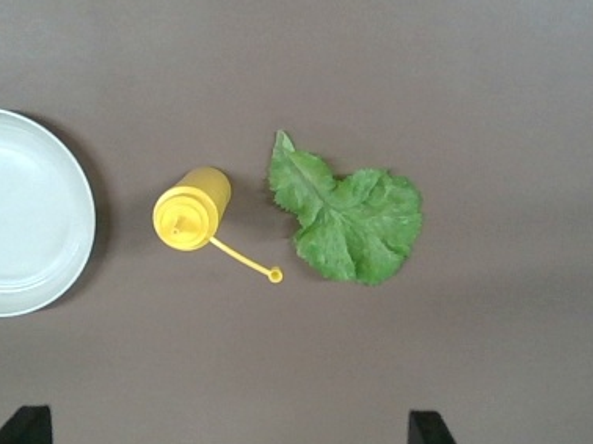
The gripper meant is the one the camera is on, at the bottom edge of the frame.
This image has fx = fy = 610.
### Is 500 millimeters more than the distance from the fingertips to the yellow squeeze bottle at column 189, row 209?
Yes

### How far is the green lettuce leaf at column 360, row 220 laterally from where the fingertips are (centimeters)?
I'd say 9.3 centimeters to the right.

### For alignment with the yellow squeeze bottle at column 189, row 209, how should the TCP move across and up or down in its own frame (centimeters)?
Move the gripper 4.7 centimeters to the left and 2.5 centimeters up.

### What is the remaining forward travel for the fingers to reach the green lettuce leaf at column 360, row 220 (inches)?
Roughly 15.8 inches.

